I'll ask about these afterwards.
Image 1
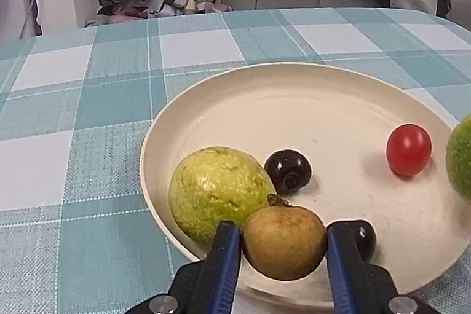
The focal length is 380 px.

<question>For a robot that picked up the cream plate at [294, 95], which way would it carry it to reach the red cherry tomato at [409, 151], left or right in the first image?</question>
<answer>Right.</answer>
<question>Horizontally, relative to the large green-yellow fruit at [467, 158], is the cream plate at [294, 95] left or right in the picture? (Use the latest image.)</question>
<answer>Left.</answer>
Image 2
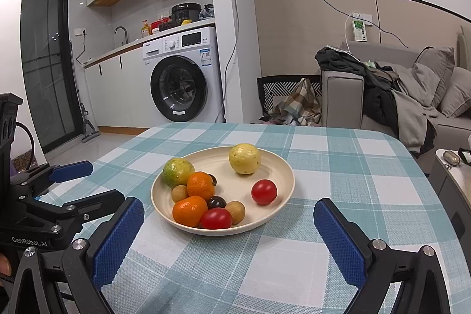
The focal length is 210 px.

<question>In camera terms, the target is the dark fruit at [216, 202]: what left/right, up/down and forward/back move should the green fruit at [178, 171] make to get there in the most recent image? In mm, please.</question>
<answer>Right: 54 mm, down: 30 mm, back: 37 mm.</answer>
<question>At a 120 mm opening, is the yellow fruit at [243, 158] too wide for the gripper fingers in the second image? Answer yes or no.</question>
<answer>No.</answer>
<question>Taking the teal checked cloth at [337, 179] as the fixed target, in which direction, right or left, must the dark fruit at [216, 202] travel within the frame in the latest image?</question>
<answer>Right.</answer>
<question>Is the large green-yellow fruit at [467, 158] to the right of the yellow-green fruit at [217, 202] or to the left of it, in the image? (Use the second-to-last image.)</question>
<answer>Right.</answer>
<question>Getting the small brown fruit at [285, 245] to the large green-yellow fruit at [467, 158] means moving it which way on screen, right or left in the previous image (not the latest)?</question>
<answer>Right.</answer>
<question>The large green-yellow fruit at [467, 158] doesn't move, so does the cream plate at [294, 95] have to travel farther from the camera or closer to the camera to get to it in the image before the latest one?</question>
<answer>Closer.</answer>
